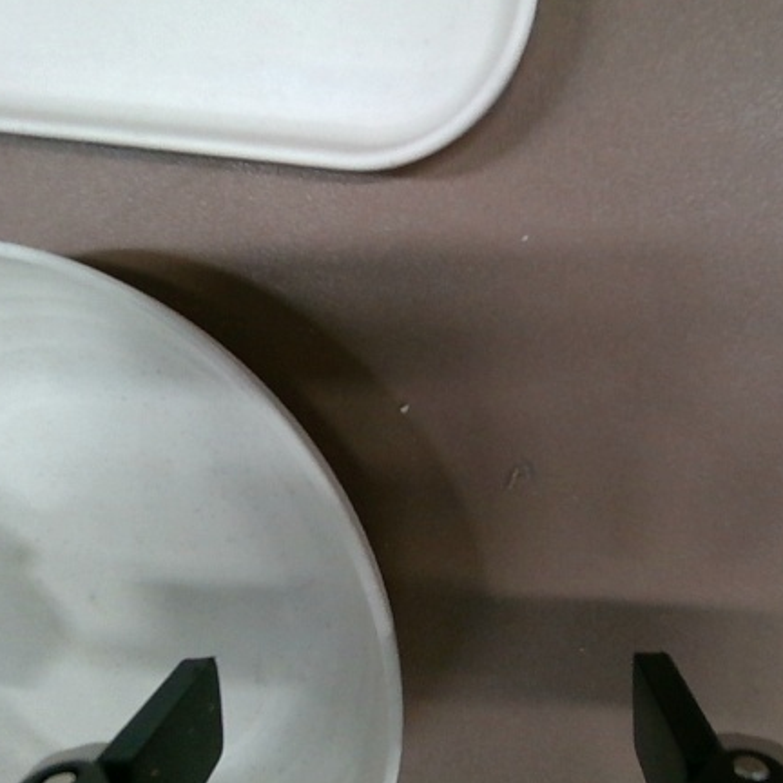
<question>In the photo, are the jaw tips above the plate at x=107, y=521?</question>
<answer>No</answer>
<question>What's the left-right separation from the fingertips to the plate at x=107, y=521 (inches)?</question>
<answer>Left 3.5 in</answer>
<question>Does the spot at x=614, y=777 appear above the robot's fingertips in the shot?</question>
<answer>No</answer>
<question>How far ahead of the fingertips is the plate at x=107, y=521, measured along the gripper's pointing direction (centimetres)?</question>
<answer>3.0 cm</answer>
